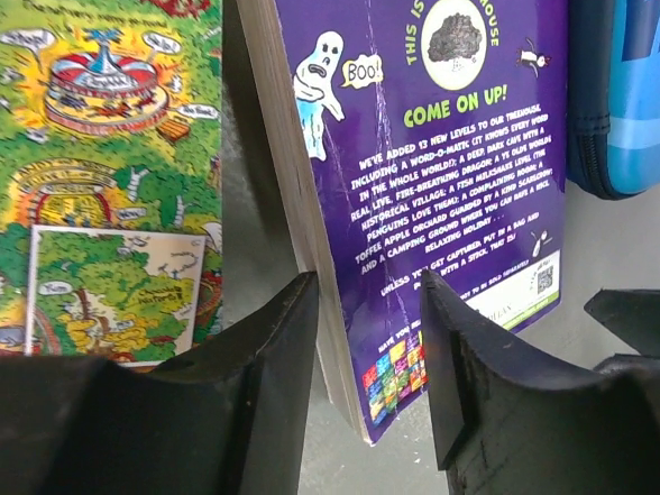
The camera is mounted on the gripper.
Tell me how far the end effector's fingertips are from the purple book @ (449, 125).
My estimate: 6.1 centimeters.

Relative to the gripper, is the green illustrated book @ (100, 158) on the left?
Yep

